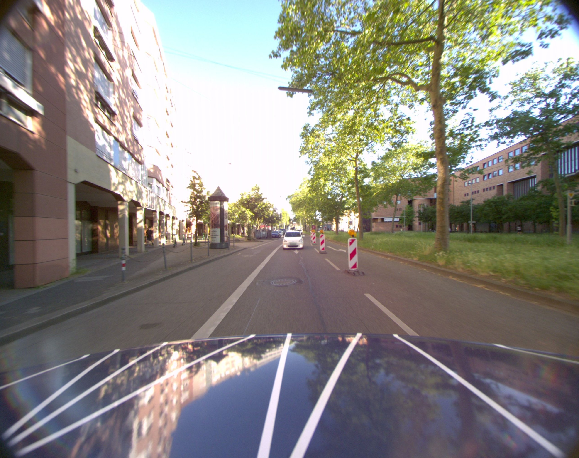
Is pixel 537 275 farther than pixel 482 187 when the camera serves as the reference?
No

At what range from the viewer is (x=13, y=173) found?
523cm

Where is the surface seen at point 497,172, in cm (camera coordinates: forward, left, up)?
(5318, -5366, 1462)

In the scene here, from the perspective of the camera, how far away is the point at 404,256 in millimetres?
10094

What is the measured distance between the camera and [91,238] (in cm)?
1337

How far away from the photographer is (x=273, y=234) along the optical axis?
40062 millimetres

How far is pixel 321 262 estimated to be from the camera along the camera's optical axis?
10386 millimetres

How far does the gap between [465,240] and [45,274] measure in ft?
84.2

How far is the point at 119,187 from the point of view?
426 inches

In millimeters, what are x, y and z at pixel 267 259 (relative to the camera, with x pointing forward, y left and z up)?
(11880, 1256, -1772)

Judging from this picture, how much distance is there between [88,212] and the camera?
1315 centimetres

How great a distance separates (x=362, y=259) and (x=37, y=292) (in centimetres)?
1164

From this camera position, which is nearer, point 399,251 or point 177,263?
point 177,263

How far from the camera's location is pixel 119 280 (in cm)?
690

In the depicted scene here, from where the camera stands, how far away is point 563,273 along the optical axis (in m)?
4.74

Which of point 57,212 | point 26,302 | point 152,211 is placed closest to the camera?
point 26,302

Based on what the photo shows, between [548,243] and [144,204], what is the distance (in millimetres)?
26924

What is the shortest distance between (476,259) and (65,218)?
556 inches

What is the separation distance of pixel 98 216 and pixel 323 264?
15.1 meters

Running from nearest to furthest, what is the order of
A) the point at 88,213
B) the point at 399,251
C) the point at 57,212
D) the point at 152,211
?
the point at 57,212 → the point at 399,251 → the point at 88,213 → the point at 152,211

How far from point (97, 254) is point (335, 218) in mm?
26380

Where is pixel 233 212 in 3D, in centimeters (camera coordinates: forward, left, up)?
(4588, 1233, 371)

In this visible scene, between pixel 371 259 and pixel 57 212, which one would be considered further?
pixel 371 259
